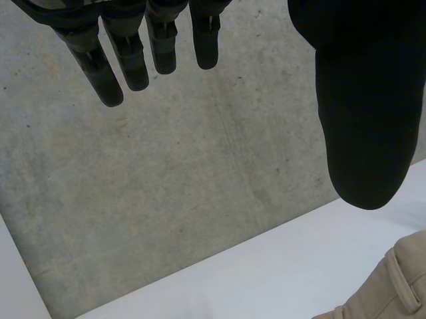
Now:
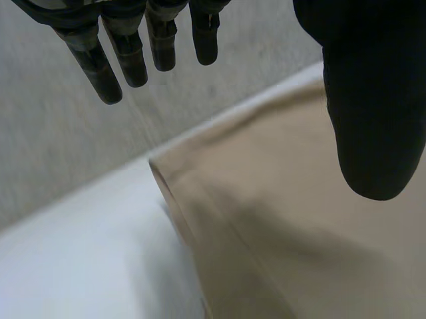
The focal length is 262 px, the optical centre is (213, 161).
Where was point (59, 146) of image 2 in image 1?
[188, 224]
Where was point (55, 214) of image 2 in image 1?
[180, 284]
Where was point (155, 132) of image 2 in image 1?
[264, 217]
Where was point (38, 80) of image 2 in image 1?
[183, 171]
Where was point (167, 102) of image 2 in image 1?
[278, 192]
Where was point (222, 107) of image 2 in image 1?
[327, 198]
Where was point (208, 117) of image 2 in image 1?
[312, 207]
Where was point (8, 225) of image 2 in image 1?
[142, 284]
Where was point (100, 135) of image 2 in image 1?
[220, 217]
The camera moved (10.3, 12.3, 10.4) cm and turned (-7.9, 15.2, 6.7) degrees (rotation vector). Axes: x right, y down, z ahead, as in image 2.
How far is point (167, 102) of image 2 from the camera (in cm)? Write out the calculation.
Same point in image 1: (278, 192)
Lens distortion: small
Corrected for the turn = (278, 192) rotated by (7.9, -15.2, -6.7) degrees = (208, 152)
Parallax in y = 152 - 102 = 50 px
Pixels from centre = 152 - 161 = -9 px
Depth = (focal length * move down - pixels from centre * move ahead) / parallax = (262 * 12.3 - (-9) * 10.4) / 50 = (3222.6 - (-93.6)) / 50 = 3316.2 / 50 = 66.3 cm
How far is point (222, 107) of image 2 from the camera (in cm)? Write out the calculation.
Same point in image 1: (327, 198)
Lens distortion: small
Corrected for the turn = (327, 198) rotated by (7.9, -15.2, -6.7) degrees = (252, 152)
Parallax in y = 152 - 107 = 45 px
Pixels from centre = 152 - 161 = -9 px
Depth = (focal length * move down - pixels from centre * move ahead) / parallax = (262 * 12.3 - (-9) * 10.4) / 45 = (3222.6 - (-93.6)) / 45 = 3316.2 / 45 = 73.7 cm
